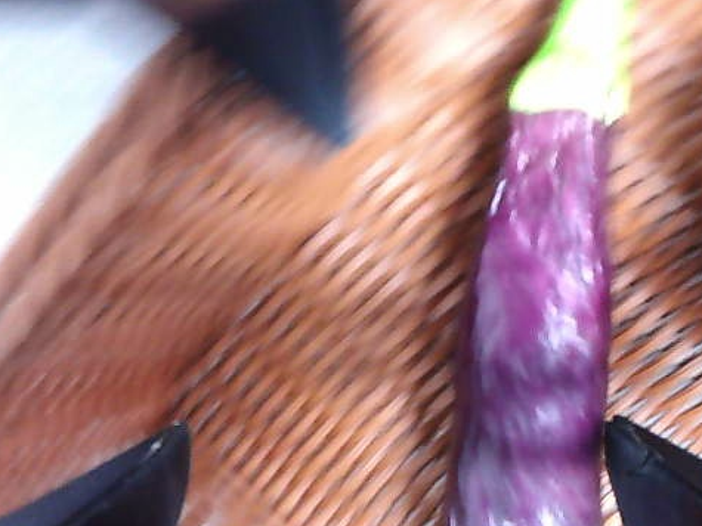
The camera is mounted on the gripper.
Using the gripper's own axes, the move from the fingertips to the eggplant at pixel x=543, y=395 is 2.6 centimetres right, 1.4 centimetres up and 0.7 centimetres back.
